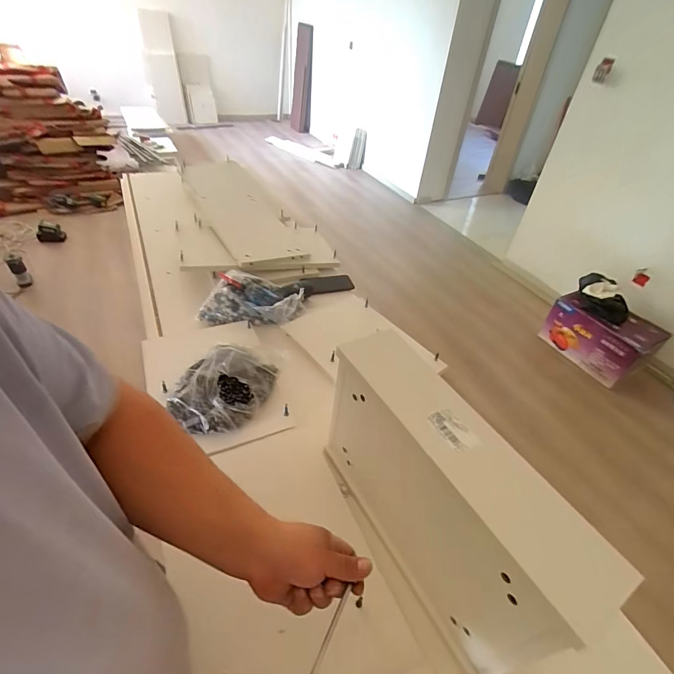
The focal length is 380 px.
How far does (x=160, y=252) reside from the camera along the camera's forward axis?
1.58 meters

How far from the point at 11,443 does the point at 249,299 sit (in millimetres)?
842

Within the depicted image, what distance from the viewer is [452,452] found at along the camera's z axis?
0.45m

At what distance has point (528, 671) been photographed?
591mm

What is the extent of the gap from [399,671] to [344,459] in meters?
0.30

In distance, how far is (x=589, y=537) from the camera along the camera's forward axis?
0.39 meters

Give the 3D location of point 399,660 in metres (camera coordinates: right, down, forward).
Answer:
(0.084, 0.433, 0.505)

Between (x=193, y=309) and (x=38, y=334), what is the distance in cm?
101.9

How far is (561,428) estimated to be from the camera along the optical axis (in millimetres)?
2357

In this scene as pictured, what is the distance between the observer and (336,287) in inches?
50.30

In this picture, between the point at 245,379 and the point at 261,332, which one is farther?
the point at 261,332

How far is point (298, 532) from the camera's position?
17.40 inches

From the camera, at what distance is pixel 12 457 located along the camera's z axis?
231 mm

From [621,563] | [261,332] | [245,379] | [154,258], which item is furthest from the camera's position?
[154,258]

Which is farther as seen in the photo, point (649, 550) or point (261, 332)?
point (649, 550)

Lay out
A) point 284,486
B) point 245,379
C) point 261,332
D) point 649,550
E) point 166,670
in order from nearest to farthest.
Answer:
point 166,670, point 284,486, point 245,379, point 261,332, point 649,550

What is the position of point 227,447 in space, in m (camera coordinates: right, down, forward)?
(-0.214, 0.217, 0.739)

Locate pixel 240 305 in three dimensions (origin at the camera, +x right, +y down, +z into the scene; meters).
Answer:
(-0.265, -0.087, 1.037)

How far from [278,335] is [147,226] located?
1.00m

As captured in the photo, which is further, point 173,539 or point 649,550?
point 649,550

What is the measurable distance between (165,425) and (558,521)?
1.421 ft

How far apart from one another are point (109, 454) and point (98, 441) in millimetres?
17

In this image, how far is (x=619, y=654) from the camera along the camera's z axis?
58.5 centimetres
